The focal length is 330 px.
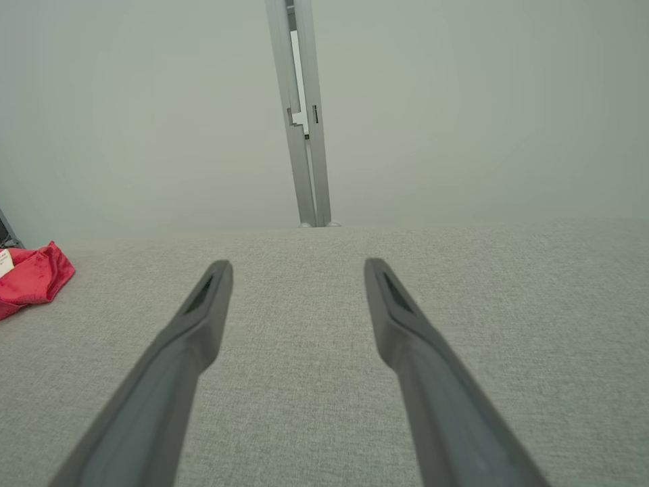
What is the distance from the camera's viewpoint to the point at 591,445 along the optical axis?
197 millimetres

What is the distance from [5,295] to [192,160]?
0.483 m

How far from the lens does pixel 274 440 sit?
208 millimetres

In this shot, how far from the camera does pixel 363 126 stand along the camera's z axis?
67.7 centimetres

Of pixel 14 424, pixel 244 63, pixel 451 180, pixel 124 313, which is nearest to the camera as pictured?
pixel 14 424

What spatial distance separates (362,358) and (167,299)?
0.214 meters

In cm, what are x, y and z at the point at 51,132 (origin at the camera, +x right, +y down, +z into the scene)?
(-69.6, -28.4, 77.0)

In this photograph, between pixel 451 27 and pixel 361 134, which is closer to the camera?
pixel 451 27

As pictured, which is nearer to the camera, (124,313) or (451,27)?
(124,313)

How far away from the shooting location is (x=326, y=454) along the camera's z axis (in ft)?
0.655

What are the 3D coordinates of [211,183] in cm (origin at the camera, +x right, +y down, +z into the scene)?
(-27.1, -14.4, 78.0)

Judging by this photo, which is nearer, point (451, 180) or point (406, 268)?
point (406, 268)

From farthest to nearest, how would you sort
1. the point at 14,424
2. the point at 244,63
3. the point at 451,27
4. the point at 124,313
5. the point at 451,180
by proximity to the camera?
the point at 451,180 > the point at 244,63 > the point at 451,27 > the point at 124,313 > the point at 14,424

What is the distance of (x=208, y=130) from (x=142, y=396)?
751mm

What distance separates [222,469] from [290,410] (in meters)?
0.054

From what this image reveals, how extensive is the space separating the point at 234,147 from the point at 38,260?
0.448 metres

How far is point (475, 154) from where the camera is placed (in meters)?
0.675

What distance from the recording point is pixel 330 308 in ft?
1.005

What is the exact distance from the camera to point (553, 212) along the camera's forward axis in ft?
2.324

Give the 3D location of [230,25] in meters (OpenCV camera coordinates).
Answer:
(-0.179, -0.419, 0.618)

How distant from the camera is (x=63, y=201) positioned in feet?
2.847

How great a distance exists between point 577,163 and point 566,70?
16.8cm

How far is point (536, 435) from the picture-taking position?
0.668ft
